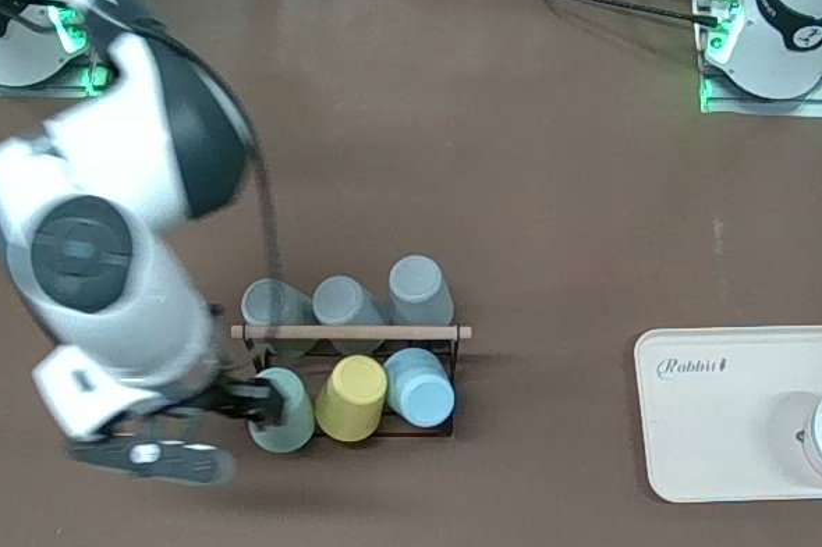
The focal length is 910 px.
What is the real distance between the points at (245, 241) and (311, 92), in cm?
24.1
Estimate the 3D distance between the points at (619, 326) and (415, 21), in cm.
53.6
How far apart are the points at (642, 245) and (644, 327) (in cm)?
12.0
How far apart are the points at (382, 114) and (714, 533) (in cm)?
69.6
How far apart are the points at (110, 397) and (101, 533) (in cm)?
46.9
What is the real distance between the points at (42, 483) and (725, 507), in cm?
81.4
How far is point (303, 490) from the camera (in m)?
1.086
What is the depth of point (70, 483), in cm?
108.4
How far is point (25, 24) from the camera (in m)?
1.192
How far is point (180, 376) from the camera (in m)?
0.640
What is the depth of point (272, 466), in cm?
109.6
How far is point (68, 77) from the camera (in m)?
1.283
